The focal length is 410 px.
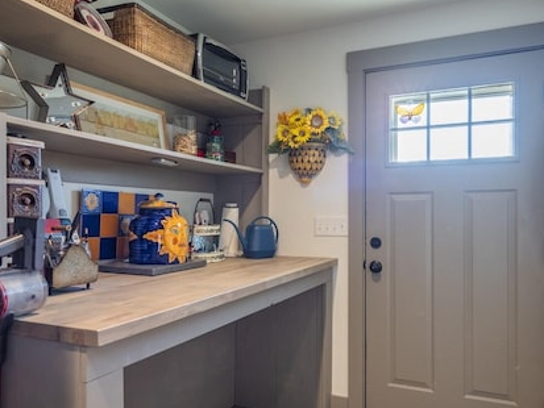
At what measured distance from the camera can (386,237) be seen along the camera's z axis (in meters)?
2.15

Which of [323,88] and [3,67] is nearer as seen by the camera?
[3,67]

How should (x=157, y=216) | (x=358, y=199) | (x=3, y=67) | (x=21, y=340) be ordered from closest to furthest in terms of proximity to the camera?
(x=21, y=340)
(x=3, y=67)
(x=157, y=216)
(x=358, y=199)

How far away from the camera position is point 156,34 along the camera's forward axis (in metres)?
1.77

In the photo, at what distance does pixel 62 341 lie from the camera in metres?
0.92

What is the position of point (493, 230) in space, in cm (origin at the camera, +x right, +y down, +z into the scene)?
(111, 14, 191)

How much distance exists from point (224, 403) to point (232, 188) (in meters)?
1.29

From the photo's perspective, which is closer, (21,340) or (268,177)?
(21,340)

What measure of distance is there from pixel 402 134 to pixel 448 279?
0.81 m

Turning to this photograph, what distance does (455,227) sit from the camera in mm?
1993

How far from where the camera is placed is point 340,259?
7.43 feet

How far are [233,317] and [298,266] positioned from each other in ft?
1.94

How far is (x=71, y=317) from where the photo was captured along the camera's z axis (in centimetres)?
98

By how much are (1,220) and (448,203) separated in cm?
183

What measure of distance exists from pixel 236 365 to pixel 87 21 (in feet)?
6.31

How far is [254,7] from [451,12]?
3.30 feet

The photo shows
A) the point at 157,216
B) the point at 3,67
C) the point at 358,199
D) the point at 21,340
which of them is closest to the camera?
the point at 21,340

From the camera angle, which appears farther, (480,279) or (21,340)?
(480,279)

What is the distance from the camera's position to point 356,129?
224 cm

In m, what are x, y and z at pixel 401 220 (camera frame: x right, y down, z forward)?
(0.70, 0.09, 2.12)

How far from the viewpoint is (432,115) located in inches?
82.3

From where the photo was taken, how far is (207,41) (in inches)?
81.1

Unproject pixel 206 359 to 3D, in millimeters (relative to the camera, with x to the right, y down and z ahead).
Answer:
(-359, 876, 2276)
